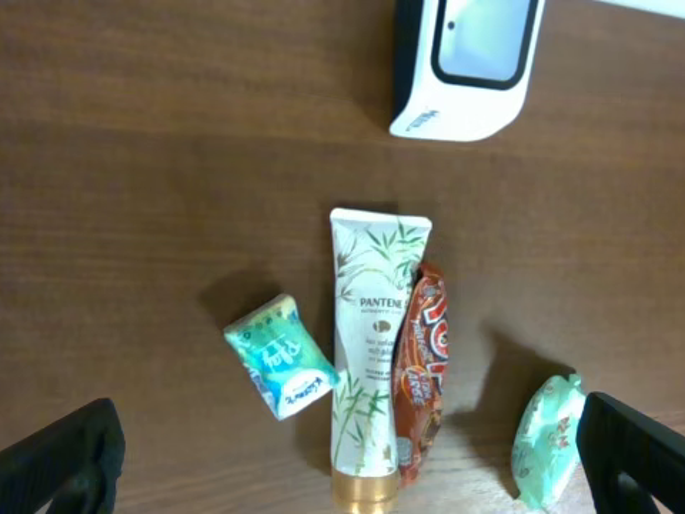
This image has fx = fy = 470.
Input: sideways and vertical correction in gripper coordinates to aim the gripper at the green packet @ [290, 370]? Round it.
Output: 2in left / 5in down
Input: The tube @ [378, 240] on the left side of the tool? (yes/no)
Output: no
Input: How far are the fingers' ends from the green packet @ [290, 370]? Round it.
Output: roughly 9in
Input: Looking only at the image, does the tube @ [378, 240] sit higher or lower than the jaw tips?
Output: higher
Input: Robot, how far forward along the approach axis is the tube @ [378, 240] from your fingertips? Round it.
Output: roughly 9in
